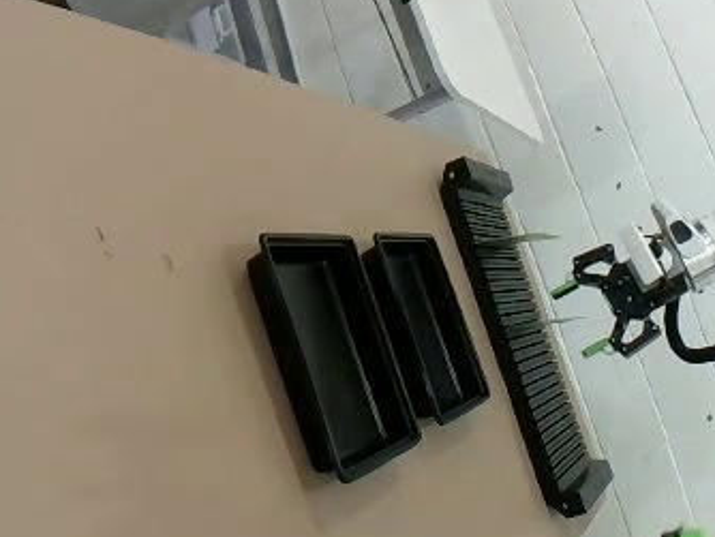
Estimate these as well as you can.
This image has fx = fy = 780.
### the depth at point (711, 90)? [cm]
194

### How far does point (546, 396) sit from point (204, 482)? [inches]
25

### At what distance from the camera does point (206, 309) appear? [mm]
524

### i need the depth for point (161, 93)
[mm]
564

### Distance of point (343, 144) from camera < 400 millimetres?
no

